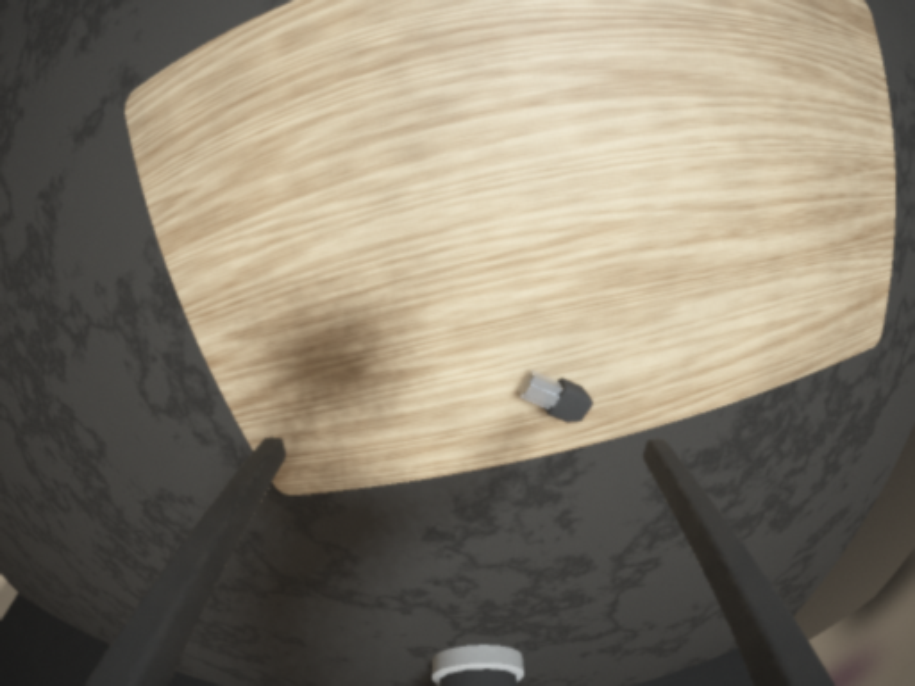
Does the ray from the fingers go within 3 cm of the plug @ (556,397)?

No

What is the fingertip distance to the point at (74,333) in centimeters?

Approx. 25.0 cm

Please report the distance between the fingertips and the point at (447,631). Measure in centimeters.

Approx. 28.6 cm

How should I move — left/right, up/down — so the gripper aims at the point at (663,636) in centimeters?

Right: 22.3 cm and down: 35.5 cm

